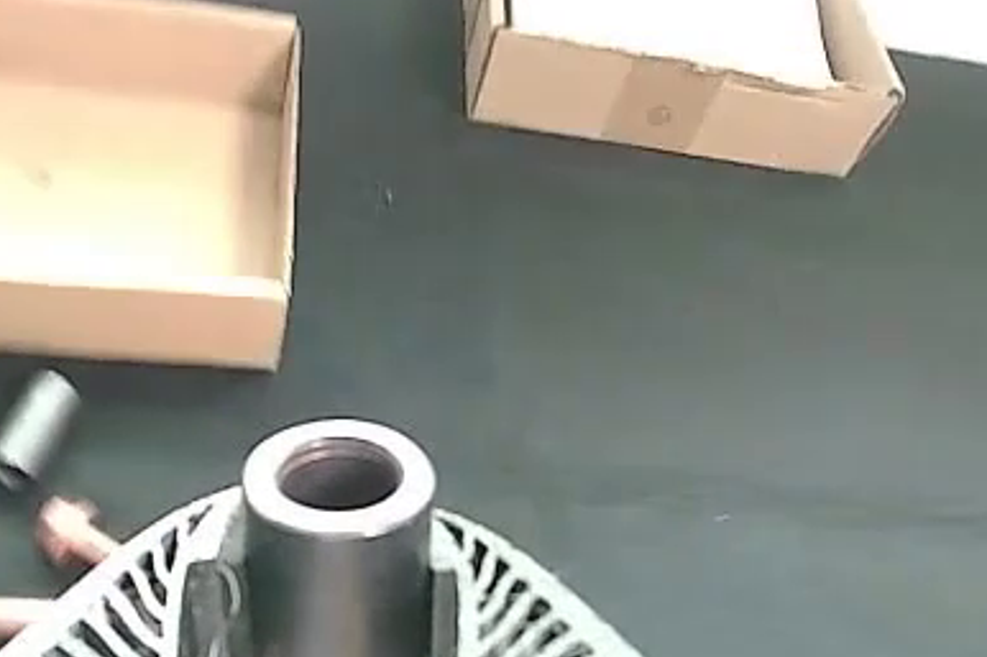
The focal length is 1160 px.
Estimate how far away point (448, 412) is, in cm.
42.6
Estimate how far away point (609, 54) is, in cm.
50.2
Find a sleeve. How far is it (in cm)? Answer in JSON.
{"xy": [331, 627], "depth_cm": 11.9}
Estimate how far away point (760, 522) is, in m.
0.418
